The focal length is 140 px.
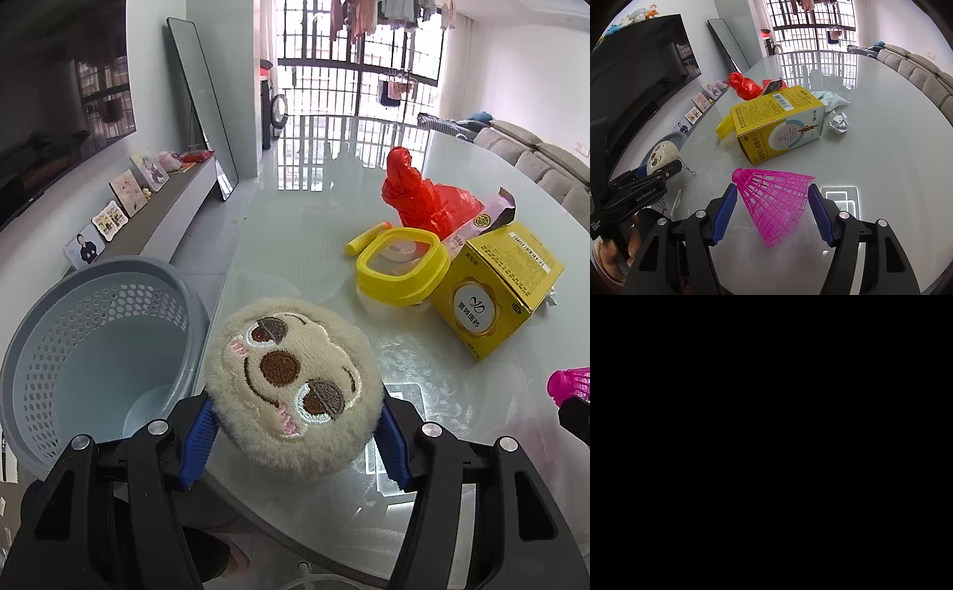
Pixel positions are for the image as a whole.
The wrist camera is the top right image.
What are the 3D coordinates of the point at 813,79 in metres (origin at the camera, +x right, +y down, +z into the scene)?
(0.136, -0.241, 0.386)

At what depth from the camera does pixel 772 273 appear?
0.103 metres

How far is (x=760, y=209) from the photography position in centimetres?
10.4

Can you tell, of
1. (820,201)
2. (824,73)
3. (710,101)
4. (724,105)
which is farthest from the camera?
(710,101)

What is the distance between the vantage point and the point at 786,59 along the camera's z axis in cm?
65.8

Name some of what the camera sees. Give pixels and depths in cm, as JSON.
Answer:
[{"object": "pink plastic shuttlecock", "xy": [775, 201], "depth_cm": 10.6}, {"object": "yellow carton", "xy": [778, 127], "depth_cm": 16.0}, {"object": "pale pouch", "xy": [831, 100], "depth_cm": 22.7}, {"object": "crumpled paper ball", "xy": [839, 121], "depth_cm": 18.9}]

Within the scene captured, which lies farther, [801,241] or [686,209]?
[686,209]

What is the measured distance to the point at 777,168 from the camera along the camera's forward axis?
0.620 feet

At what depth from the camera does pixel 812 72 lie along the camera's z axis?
43.0 centimetres

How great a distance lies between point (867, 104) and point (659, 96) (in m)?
1.207

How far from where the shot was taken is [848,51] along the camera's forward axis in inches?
75.85

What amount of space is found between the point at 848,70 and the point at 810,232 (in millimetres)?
580

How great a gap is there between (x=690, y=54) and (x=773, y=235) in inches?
62.06

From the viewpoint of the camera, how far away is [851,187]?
0.483 feet

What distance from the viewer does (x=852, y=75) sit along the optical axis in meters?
0.381

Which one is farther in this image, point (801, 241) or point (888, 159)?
point (888, 159)

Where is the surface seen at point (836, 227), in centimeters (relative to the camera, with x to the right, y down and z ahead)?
(3.6, 4.1, 6.4)

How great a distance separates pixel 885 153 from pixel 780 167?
169 millimetres
